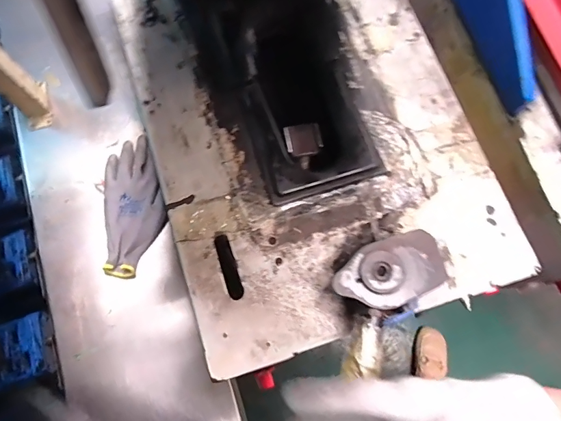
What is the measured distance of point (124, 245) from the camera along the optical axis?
0.602 meters

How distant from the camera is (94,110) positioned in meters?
0.686

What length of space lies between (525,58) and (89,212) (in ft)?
2.127

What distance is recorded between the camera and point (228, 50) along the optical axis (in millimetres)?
528

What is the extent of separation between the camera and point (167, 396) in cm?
56.4

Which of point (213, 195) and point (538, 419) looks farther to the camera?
point (213, 195)

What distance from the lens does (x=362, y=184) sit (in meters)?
0.487

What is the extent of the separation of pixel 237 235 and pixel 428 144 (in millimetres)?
268

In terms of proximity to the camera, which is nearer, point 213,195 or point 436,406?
point 436,406

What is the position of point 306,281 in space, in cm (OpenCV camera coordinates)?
(3.0, 8.2, 45.7)

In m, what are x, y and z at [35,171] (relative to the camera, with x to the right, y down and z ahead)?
(-0.402, -0.064, 0.650)

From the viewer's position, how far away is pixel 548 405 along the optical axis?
0.894ft

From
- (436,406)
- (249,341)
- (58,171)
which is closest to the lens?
(436,406)

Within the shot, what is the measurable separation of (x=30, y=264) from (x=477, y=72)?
2.456 ft

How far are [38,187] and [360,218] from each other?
0.516 m

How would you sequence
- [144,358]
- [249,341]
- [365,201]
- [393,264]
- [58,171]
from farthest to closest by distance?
[58,171] > [144,358] > [365,201] > [249,341] > [393,264]

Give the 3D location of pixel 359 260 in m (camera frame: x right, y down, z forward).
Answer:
(0.079, 0.050, 0.394)

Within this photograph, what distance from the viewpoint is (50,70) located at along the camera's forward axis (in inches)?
27.74

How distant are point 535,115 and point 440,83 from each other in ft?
0.422

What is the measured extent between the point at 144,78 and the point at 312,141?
0.240 meters

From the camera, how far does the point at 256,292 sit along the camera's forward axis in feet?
1.483

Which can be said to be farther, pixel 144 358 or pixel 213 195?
pixel 144 358

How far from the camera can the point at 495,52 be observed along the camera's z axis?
19.94 inches
